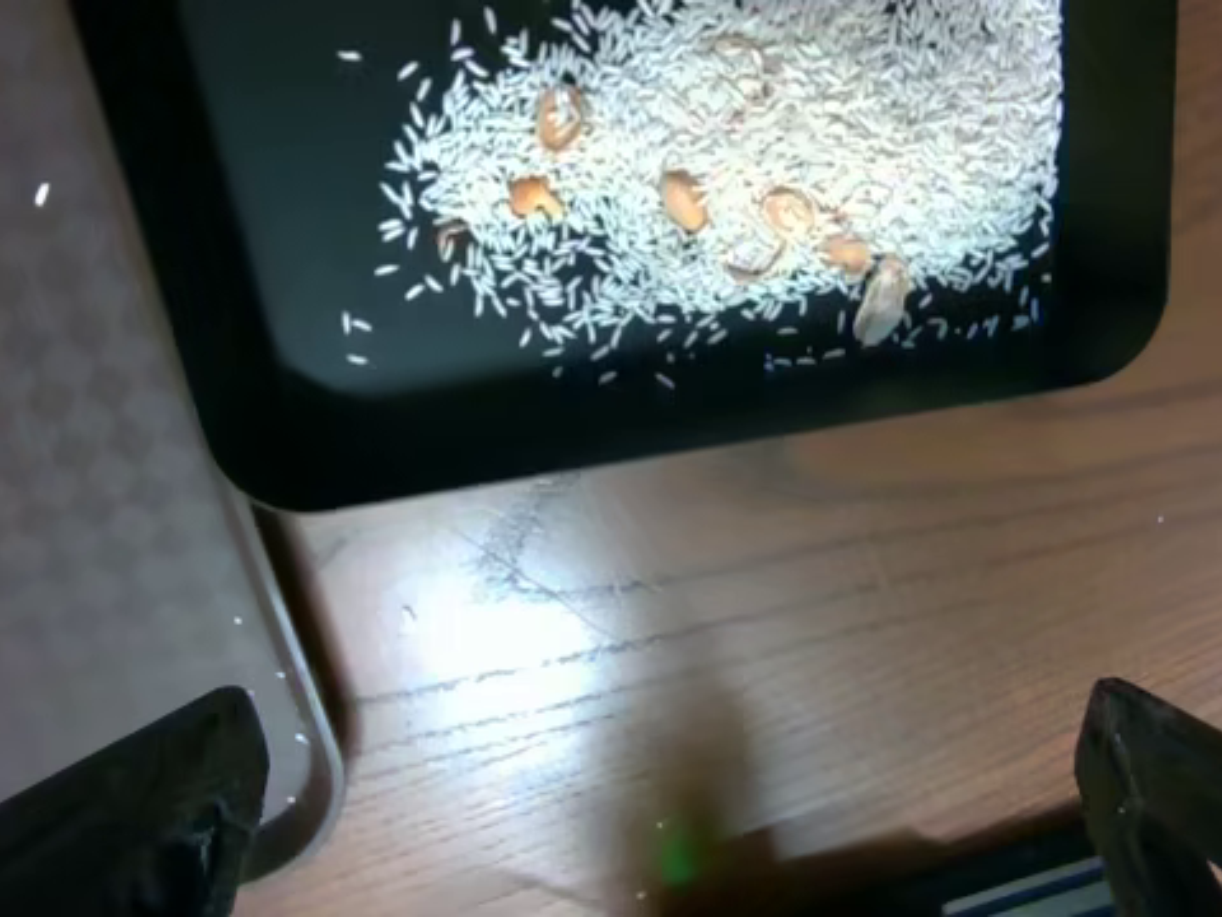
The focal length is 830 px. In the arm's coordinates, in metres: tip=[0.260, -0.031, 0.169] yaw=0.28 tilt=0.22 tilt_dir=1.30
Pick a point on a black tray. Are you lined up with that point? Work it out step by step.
Black tray: pixel (250, 123)
Going straight down, the gripper lands at: (595, 441)
Offset right in the image ≈ -0.097 m
Offset up in the image ≈ 0.090 m
Image right, in the arm's axes = (cos(yaw), sin(yaw)) = (cos(0.28), sin(0.28)) = (0.961, 0.276)
Image up, in the arm's axes = (-sin(yaw), cos(yaw)) = (-0.276, 0.961)
Move = offset right * image right + offset up * image up = -0.097 * (0.961, 0.276) + 0.090 * (-0.276, 0.961) = (-0.118, 0.060) m
Goal = tip + move = (0.260, -0.031) + (-0.118, 0.060) = (0.142, 0.029) m
Distance to move = sqrt((-0.118)^2 + 0.060^2) = 0.132 m
Lined up (within 0.02 m)? 0.132 >= 0.02, so no
